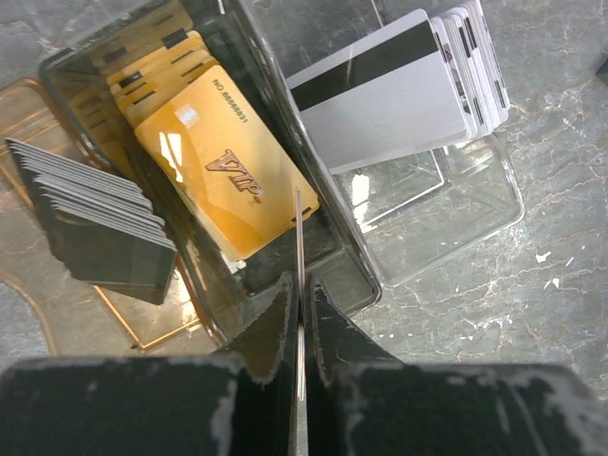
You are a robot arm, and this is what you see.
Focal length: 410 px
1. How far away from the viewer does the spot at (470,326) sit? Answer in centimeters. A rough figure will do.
The spot at (470,326) sits about 29cm away.
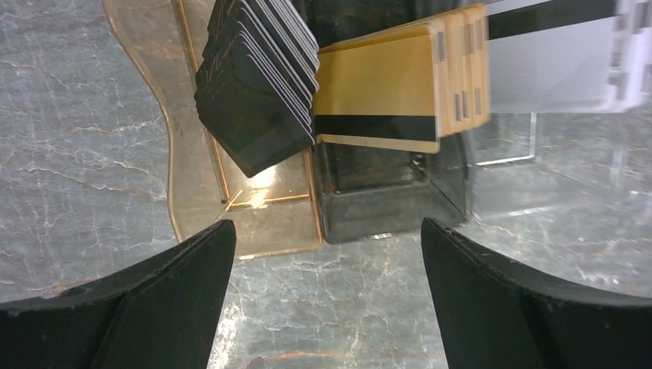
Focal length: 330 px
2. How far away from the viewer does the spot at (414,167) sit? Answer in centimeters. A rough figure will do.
The spot at (414,167) sits about 24cm away.
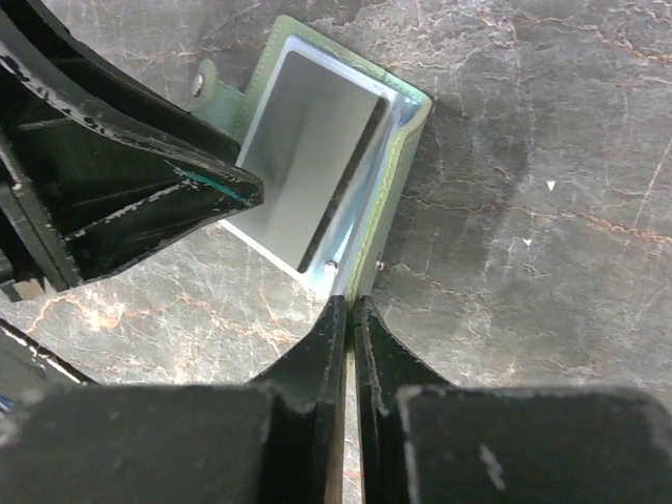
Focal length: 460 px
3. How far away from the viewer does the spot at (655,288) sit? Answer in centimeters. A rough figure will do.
The spot at (655,288) sits about 16cm away.
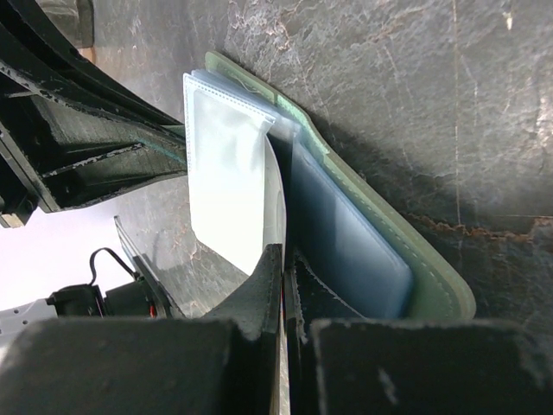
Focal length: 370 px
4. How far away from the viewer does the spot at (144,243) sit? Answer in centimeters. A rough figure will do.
The spot at (144,243) sits about 55cm away.
